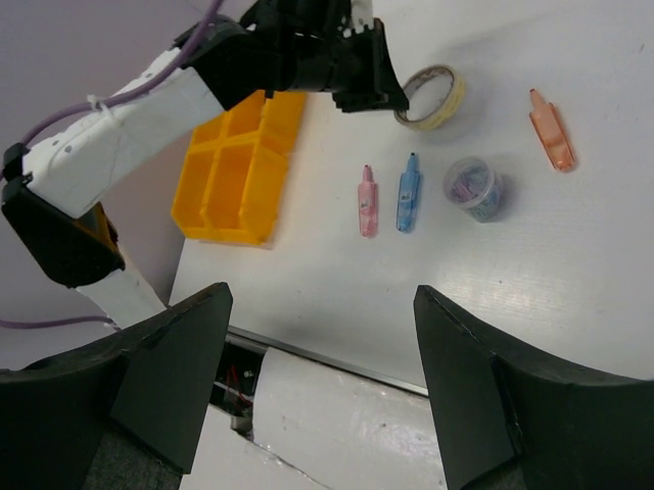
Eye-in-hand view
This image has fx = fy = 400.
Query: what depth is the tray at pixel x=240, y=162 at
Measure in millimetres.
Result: 777 millimetres.
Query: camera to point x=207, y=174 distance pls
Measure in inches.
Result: Point x=207, y=174 sits about 33.8 inches away.
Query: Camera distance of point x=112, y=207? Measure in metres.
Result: It's 0.825 metres away.
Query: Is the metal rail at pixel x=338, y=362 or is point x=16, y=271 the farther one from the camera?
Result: Point x=16, y=271 is the farther one.
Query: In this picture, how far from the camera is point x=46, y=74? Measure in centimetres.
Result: Roughly 73.3 centimetres from the viewpoint.
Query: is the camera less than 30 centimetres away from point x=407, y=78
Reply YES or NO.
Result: NO
